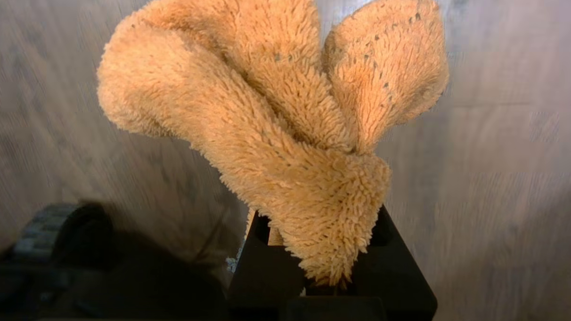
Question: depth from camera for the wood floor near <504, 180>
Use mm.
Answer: 470

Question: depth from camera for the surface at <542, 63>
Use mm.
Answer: 397

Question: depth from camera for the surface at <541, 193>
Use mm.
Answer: 479

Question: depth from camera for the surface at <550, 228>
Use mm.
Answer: 508

